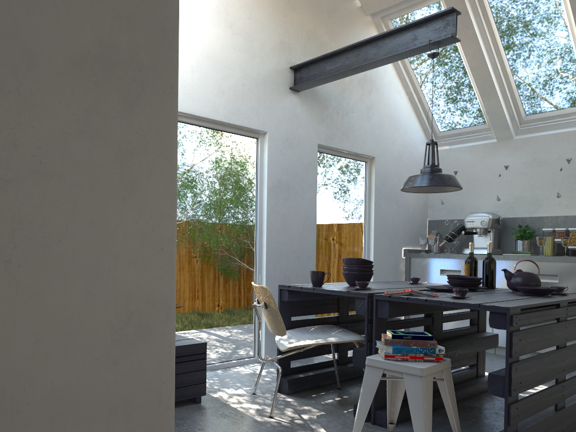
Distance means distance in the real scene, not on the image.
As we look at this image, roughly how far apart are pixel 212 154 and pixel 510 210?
3.59m

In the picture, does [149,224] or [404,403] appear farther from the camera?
[404,403]

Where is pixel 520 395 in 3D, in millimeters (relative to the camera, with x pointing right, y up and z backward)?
(1714, -1349, -3833)

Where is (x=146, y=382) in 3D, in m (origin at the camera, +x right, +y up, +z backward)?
(-0.50, -0.58, -1.64)

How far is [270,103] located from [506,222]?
311 cm

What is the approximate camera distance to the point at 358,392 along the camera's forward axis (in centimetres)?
366

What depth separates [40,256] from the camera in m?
1.41

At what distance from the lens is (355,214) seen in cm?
566

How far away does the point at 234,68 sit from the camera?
4.37m

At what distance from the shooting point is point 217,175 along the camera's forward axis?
14.1 feet

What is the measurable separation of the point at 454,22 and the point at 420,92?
254 centimetres

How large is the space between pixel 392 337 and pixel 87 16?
1.98 metres

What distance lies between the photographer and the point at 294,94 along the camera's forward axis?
4896 mm

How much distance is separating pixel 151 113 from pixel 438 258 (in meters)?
4.79

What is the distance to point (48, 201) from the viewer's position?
1.43 metres

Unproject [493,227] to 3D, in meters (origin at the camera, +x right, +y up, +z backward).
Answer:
(2.23, -0.14, -5.75)

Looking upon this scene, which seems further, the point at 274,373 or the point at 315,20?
the point at 315,20

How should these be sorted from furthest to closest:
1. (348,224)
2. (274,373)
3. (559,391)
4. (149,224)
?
(348,224) → (274,373) → (559,391) → (149,224)

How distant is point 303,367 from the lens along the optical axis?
148 inches

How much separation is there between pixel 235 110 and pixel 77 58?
287 cm

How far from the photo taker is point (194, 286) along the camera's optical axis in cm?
406

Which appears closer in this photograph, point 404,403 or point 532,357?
point 532,357

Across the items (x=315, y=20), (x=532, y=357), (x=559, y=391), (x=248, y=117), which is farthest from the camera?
(x=315, y=20)
